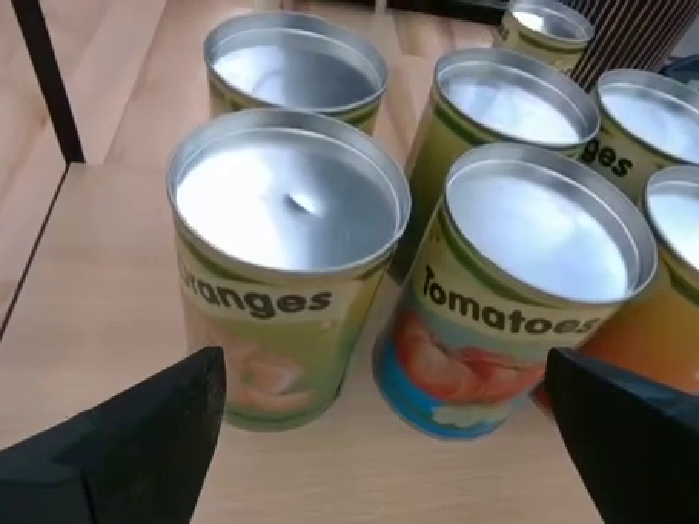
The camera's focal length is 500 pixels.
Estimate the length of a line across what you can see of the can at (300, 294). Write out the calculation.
Physical size ≈ 11.4 cm
Edge pixels: (278, 111), (316, 415)
Apparent size = √((316 − 278)² + (415 − 111)²) = 306 px
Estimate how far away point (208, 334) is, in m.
0.159
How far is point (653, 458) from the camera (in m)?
0.075
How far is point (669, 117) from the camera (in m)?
0.218
